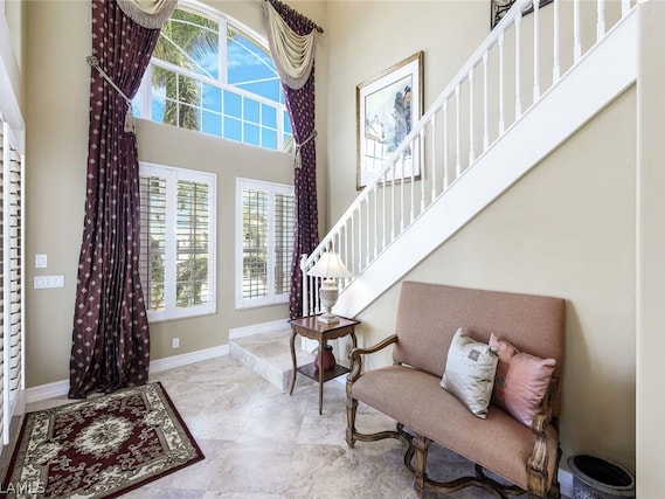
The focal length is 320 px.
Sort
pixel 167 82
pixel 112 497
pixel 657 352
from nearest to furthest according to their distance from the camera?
pixel 657 352
pixel 112 497
pixel 167 82

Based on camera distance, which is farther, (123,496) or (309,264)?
(309,264)

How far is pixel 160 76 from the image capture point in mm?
3725

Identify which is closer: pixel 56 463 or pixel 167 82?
pixel 56 463

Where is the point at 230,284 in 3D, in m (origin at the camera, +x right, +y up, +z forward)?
(-1.31, -0.45, 4.14)

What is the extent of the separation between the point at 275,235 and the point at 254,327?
1.31 metres

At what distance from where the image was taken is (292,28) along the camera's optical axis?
461 centimetres

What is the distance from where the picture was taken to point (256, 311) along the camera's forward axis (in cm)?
437

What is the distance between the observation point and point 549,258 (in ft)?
6.35

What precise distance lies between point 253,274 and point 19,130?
2.62 m

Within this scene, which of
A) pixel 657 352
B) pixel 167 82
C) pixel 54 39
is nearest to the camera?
pixel 657 352

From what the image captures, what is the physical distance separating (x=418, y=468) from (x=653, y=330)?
1.33 m

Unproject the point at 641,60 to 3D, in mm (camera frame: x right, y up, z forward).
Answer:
(1360, 834, 1383)

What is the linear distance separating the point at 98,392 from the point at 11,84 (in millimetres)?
2601

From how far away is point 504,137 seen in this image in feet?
6.79

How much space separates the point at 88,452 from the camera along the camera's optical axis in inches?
85.9

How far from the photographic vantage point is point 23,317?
9.14 feet

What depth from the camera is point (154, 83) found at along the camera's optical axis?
145 inches

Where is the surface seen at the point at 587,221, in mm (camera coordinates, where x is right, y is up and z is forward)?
(1455, 160, 1796)

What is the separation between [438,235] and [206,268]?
2.83 meters

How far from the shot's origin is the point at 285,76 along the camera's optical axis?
4525 millimetres

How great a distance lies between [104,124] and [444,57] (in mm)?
3657

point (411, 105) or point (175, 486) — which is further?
point (411, 105)
